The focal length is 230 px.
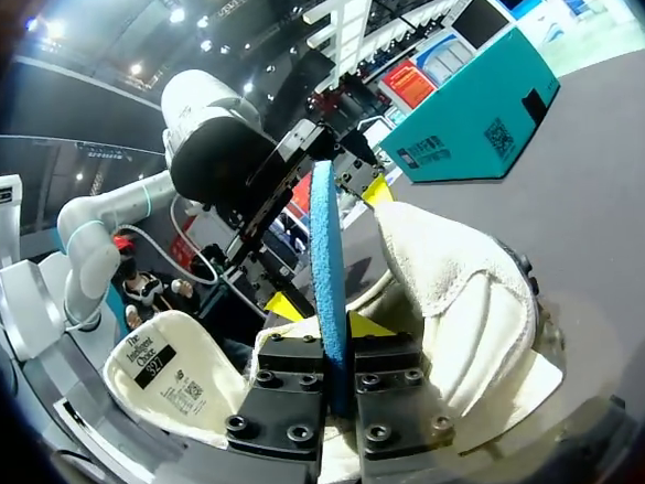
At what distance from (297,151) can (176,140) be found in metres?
0.087

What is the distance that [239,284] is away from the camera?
2.043 m

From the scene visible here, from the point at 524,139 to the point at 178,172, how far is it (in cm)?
39.5

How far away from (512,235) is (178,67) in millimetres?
5868

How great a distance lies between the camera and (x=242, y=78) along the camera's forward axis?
15.231 feet

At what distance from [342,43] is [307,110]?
8.133ft

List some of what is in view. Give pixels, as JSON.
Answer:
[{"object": "insole", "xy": [324, 261]}]

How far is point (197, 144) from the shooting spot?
126 mm

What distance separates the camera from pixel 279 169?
0.170 metres

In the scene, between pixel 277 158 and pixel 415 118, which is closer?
pixel 277 158

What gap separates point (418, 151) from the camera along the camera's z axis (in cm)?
39.2

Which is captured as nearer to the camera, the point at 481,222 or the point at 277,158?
the point at 277,158

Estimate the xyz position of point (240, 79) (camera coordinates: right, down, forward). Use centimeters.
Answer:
(-216.6, -404.8, 463.7)

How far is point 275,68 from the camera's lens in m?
4.938

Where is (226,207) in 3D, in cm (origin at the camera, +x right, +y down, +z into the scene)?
(-8.1, -2.8, 18.5)

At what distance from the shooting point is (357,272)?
43.1cm

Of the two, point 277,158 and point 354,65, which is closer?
point 277,158

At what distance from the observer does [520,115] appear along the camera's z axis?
0.201m
